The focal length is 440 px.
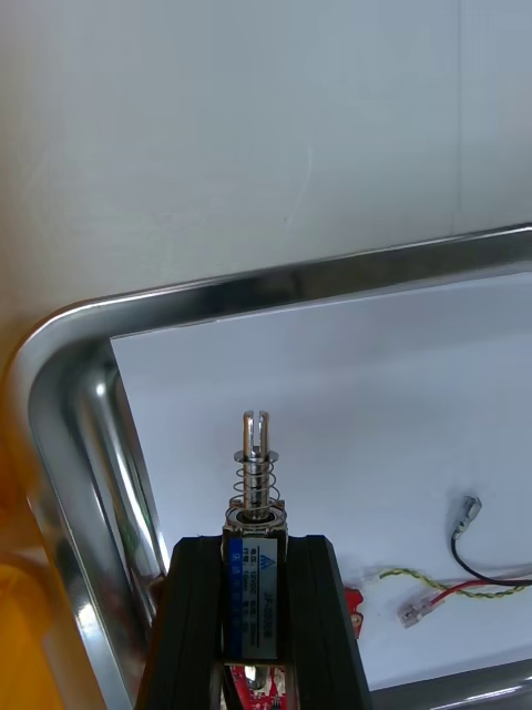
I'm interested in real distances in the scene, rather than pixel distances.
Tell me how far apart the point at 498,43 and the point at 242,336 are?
138 millimetres

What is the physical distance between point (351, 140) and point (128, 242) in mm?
88

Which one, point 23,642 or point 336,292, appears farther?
point 23,642

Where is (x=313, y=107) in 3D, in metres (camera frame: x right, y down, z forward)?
(0.020, -0.083, 0.151)

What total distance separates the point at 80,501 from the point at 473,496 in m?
0.170

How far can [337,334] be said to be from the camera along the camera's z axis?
171mm

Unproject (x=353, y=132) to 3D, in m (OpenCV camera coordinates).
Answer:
(0.035, -0.076, 0.155)

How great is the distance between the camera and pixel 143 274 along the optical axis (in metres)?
0.160

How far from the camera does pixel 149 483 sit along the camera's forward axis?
18.0 centimetres

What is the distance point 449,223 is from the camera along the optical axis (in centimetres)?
16.7

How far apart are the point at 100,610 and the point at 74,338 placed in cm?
10.7

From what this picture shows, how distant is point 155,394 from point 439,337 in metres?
0.115

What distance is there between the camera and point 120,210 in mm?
154

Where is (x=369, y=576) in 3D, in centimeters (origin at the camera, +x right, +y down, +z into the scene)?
(5.4, 11.0, 20.6)

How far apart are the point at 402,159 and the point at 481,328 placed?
0.075 meters

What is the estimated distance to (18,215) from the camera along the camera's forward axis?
0.151 m

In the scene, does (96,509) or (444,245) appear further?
(96,509)

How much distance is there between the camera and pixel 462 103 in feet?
0.513

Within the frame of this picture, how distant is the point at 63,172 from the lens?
14.9 cm

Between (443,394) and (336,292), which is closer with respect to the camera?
(336,292)

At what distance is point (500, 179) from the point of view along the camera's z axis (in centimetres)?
16.5
